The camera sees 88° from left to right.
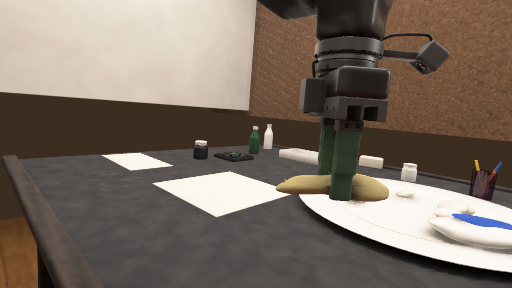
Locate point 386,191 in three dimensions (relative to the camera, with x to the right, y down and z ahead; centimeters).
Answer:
(13.8, 5.0, 28.0)

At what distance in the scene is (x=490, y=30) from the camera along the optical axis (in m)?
1.389

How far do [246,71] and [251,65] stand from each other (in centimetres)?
9.0

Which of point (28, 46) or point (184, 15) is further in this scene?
point (184, 15)

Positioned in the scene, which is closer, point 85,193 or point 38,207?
point 38,207

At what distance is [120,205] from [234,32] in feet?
6.685

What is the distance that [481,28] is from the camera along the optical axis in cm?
141.3

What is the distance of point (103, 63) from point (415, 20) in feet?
6.359

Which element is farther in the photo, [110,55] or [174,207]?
[110,55]

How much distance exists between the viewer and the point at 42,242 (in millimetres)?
462

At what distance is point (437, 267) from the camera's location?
50.5 centimetres

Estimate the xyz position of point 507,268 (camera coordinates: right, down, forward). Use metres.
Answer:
(0.455, 0.225, 0.480)

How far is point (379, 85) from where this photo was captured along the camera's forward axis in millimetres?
235

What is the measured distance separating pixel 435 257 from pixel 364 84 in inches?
17.56

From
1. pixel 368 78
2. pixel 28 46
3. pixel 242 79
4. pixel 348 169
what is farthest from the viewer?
pixel 242 79

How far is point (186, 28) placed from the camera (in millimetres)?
2018

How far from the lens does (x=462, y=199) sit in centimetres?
92.1

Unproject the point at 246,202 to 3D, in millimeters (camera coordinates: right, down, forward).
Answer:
(-27, 169, 766)

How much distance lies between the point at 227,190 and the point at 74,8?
1.459 meters

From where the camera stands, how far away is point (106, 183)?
0.851 m

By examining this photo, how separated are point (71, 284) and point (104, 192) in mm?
451

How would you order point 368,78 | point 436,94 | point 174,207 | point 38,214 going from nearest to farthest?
point 368,78 < point 38,214 < point 174,207 < point 436,94

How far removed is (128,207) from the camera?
2.212 feet
